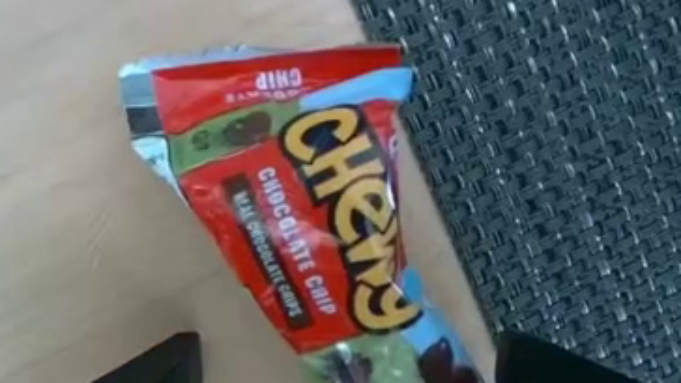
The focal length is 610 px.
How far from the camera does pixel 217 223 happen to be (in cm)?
9.2

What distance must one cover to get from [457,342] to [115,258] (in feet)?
0.20

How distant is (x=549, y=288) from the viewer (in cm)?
12.5

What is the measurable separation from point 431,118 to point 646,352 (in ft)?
0.23

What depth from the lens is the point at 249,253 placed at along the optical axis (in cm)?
9.2

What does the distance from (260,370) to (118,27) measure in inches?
2.56

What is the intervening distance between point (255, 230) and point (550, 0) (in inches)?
2.86

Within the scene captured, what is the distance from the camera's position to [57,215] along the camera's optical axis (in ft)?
0.32

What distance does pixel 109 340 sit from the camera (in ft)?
0.33

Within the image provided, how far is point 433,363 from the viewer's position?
9.8cm

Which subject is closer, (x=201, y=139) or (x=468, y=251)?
(x=201, y=139)

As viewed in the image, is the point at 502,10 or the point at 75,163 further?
the point at 502,10

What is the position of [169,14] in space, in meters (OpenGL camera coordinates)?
(-0.029, 0.029, -0.101)

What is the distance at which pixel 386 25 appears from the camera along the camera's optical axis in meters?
0.11

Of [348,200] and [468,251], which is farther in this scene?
[468,251]

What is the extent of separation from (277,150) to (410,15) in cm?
4.0

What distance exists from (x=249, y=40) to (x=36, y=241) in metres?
0.05

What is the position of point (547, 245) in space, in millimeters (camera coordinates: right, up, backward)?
(40, -11, -124)

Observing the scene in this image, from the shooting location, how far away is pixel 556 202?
12.4 centimetres

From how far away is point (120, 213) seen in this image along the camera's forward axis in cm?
10.0

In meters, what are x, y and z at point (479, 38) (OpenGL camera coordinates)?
(0.025, 0.028, -0.118)
